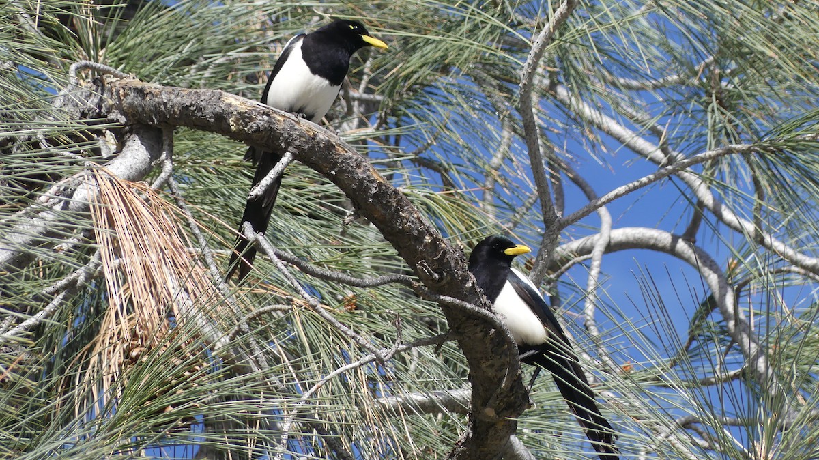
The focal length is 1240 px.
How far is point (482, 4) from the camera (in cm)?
193.1
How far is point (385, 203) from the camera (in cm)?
136.1
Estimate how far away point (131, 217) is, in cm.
137.4
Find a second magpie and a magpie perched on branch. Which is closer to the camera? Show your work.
Second magpie: pixel (538, 334), depth ≈ 163.9 cm
Magpie perched on branch: pixel (306, 99), depth ≈ 184.8 cm
Depths: 163.9 < 184.8
Closer to the camera: second magpie
